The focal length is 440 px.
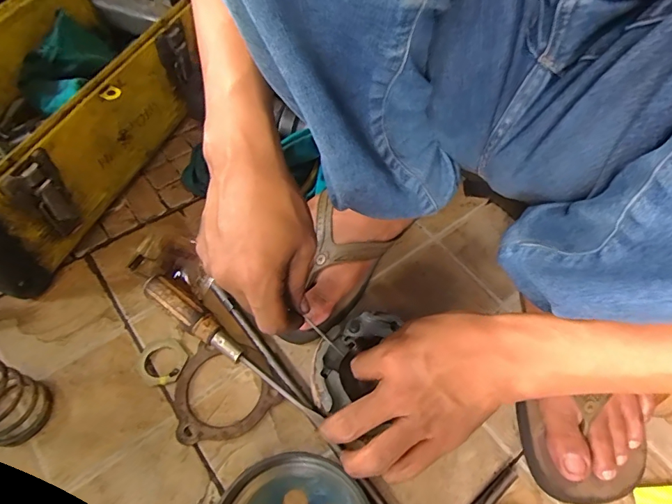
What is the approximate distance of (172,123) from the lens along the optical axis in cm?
52.7

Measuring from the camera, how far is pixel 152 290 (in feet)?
1.315

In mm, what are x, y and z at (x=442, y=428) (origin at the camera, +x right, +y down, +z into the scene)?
(74, 123, 300)

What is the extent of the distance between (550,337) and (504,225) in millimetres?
234

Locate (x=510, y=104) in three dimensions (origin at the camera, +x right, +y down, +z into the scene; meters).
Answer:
(0.127, -0.107, 0.313)

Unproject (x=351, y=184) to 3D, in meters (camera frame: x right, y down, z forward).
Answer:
(0.010, -0.045, 0.289)

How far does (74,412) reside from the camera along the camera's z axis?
36.7 cm

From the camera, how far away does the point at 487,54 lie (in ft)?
0.870

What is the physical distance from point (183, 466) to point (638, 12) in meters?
0.420

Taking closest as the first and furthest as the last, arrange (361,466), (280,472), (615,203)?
1. (615,203)
2. (361,466)
3. (280,472)

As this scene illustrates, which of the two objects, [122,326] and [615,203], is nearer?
[615,203]

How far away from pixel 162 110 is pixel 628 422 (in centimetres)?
55.0

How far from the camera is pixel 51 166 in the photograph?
0.376m

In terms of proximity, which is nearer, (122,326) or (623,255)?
(623,255)

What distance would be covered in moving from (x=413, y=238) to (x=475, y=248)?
68mm

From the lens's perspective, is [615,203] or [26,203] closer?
[615,203]

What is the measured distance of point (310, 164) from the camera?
19.37 inches

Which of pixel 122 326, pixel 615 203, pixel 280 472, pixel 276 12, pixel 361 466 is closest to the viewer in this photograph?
pixel 276 12

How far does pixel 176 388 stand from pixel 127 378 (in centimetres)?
4.5

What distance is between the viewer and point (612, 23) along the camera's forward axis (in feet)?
0.801

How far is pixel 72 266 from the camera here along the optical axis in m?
0.443

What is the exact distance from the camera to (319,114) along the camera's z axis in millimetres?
234
